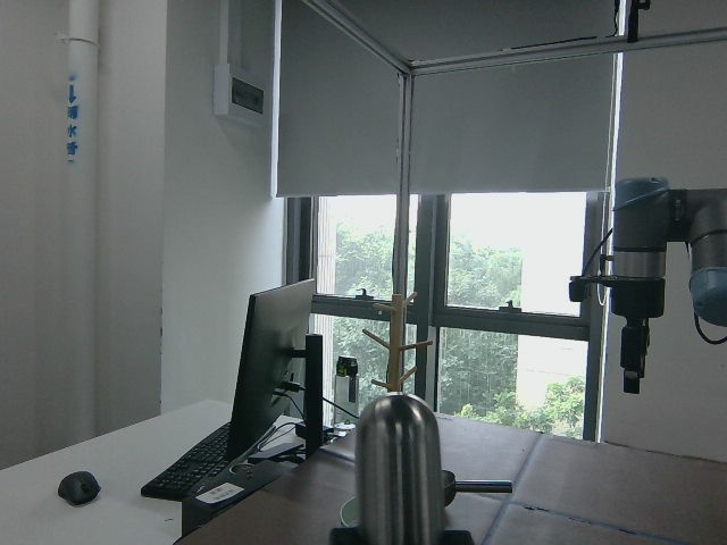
The distance from the camera to the surface at (158, 309) is 2.33 meters.
The range from the camera to the surface at (192, 317) is 2.50 meters.
The surface at (85, 196) appears at a camera distance of 2.38 meters.
